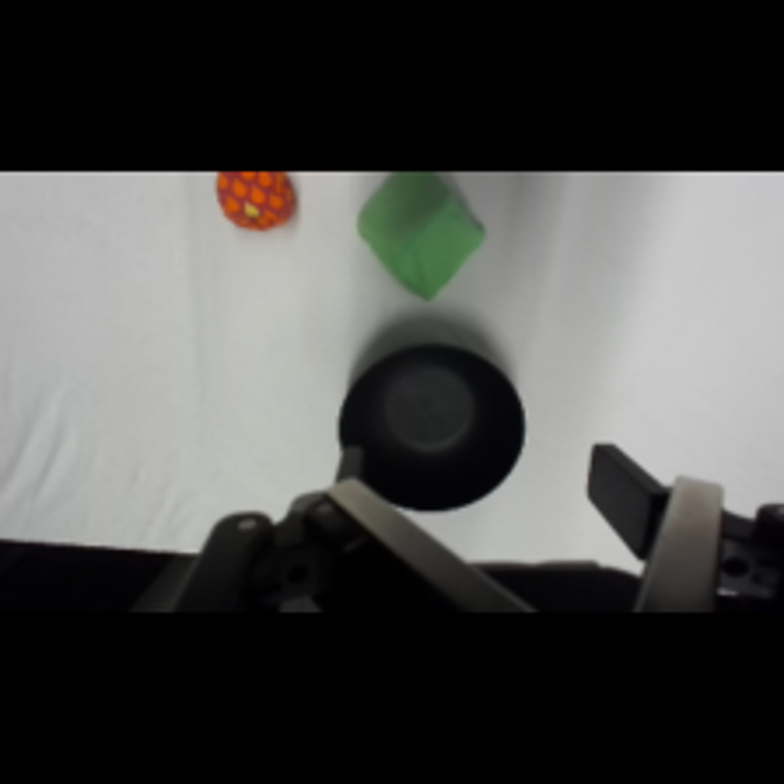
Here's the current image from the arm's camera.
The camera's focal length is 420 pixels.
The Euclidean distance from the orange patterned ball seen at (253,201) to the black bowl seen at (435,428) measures 278 millimeters.
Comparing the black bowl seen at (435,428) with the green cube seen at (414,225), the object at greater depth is the black bowl.
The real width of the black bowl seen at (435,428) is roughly 178 millimeters.
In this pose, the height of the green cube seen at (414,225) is 46 millimeters.
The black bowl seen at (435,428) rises 55 millimeters from the table.
